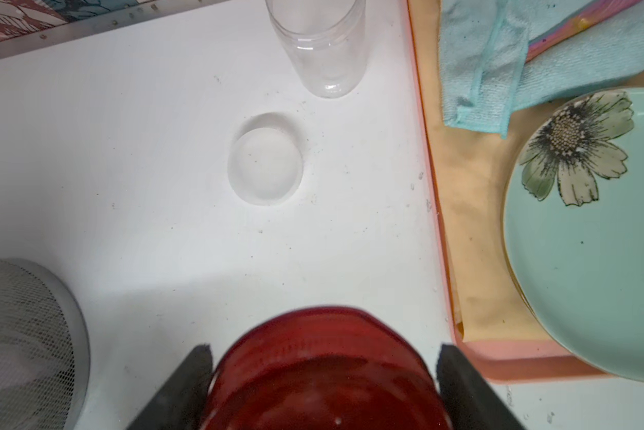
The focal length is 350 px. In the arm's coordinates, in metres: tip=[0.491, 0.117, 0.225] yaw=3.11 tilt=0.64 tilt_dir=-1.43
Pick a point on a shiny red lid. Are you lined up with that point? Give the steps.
Shiny red lid: at (323, 421)
Where the gripper would land if it went straight down: (324, 363)
Gap right in the image ≈ 0.003 m
Gap up in the image ≈ -0.003 m
Image right, in the arm's axes = (cos(yaw), sin(yaw)) = (cos(3.11), sin(3.11)) = (-1.000, 0.032)
Image up, in the arm's axes = (-sin(yaw), cos(yaw)) = (-0.032, -1.000)
Move = gap right × image right + gap up × image up = 0.003 × (-1.000, 0.032) + (-0.003) × (-0.032, -1.000) = (-0.003, 0.003) m
Goal = tip + move = (0.491, 0.117) + (-0.003, 0.003) = (0.488, 0.120) m
Length of the move = √((-0.003)² + 0.003²) = 0.004 m
Lined up (within 0.02 m)? 0.004 < 0.02, so yes
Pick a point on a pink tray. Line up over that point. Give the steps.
Pink tray: at (425, 159)
Where the gripper would land if it went straight down: (324, 363)
Gap right in the image ≈ 0.062 m
Gap up in the image ≈ 0.089 m
Image right, in the arm's axes = (cos(yaw), sin(yaw)) = (cos(3.11), sin(3.11)) = (-1.000, 0.032)
Image up, in the arm's axes = (-sin(yaw), cos(yaw)) = (-0.032, -1.000)
Move = gap right × image right + gap up × image up = 0.062 × (-1.000, 0.032) + 0.089 × (-0.032, -1.000) = (-0.065, -0.087) m
Goal = tip + move = (0.491, 0.117) + (-0.065, -0.087) = (0.426, 0.030) m
Length of the move = √((-0.065)² + (-0.087)²) = 0.109 m
Lined up before moving (within 0.02 m)? 0.109 ≥ 0.02, so no
